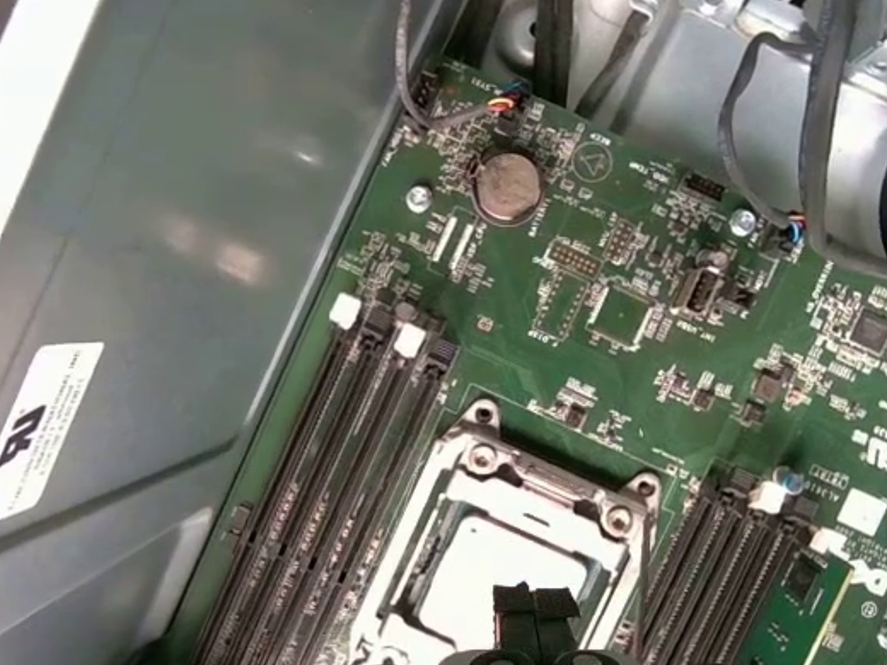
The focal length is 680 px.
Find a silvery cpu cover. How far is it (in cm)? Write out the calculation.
Location: (548, 483)
Endpoints: (398, 523), (632, 627)
Size in pixels = √((632 − 398)² + (627 − 523)²) = 256 px
True size ≈ 8.1 cm
Depth = focal length × true size ÷ size in pixels = 680 × 8.1 ÷ 256 = 21.5 cm
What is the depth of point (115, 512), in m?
0.142
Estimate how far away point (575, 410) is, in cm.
21.1
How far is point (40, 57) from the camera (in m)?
0.062
